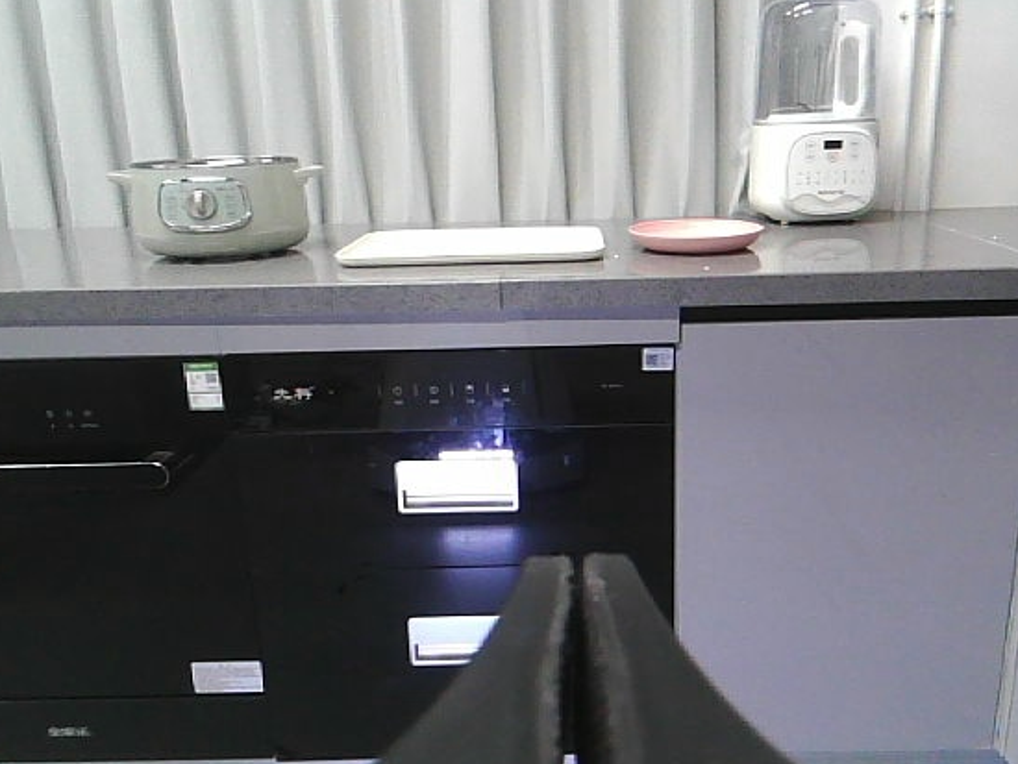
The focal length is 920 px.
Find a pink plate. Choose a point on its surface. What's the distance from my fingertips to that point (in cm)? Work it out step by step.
Where the fingertips would meet: pixel (580, 623), depth ≈ 12.0 cm
Pink plate: pixel (720, 237), depth ≈ 125.5 cm
Forward = object depth − fingertip depth = 125.5 − 12.0 = 113.5 cm
Right of the fingertips ≈ 19.2 cm
Down from the fingertips ≈ -24.5 cm
Distance = √(forward² + right² + down²) = √(113.5² + 19.2² + (-24.5)²) = 117.7 cm
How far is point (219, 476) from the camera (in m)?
1.225
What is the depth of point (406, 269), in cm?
122.5
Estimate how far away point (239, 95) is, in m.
1.710
